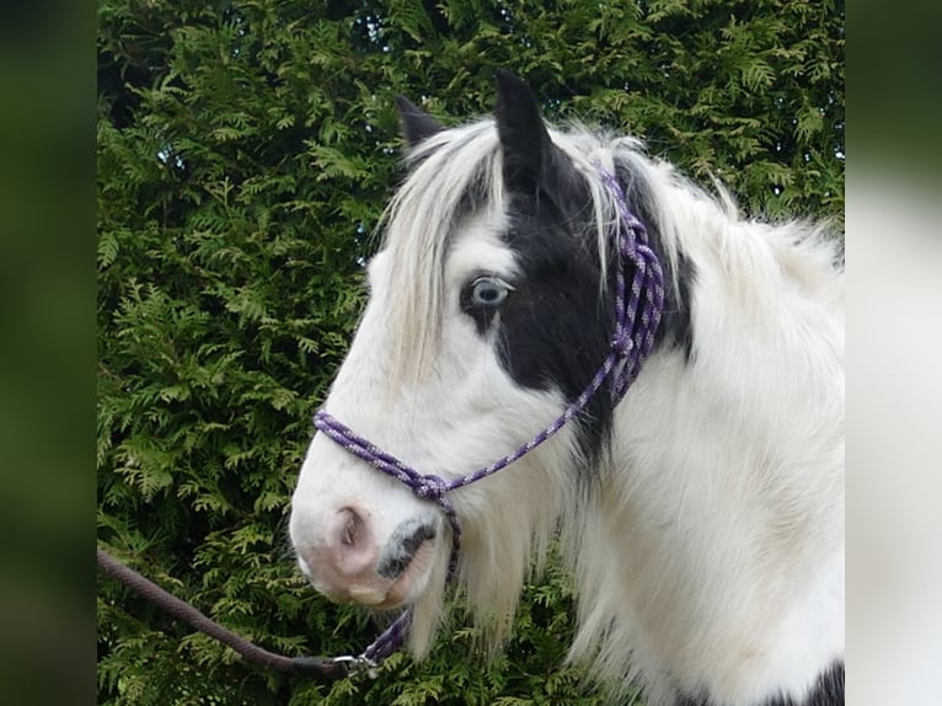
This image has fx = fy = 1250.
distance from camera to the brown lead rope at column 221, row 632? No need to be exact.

Close to 138 cm.

